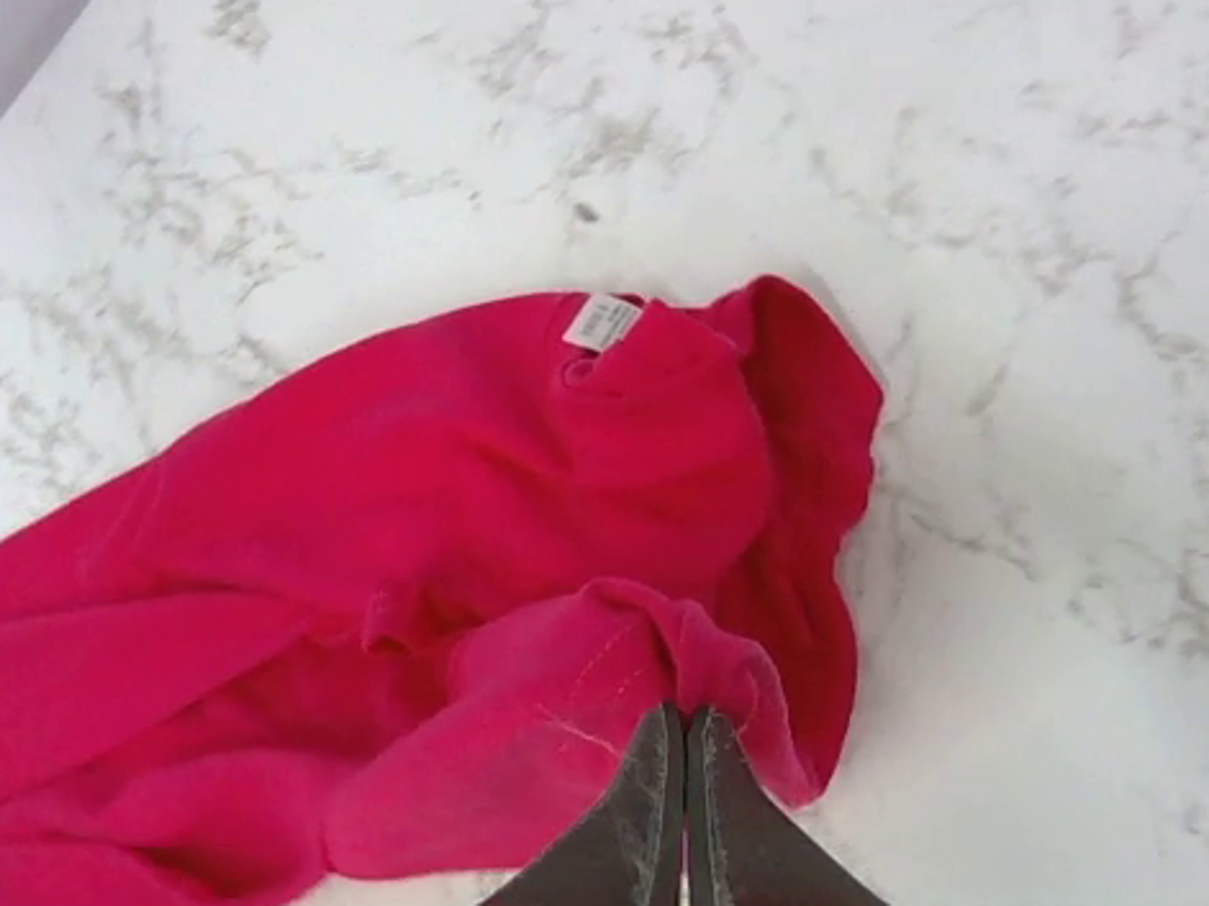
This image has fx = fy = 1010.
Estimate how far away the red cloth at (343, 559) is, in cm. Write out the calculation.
Physical span ≈ 19.5 cm
Endpoints: (297, 373), (422, 871)
Apparent span = √((422 - 297)² + (871 - 373)²) = 513 px
Distance = focal length × physical span / apparent span = 1010 × 19.5 / 513 = 38.4 cm
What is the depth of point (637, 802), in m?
0.109
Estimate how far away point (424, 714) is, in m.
0.358
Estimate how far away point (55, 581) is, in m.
0.440
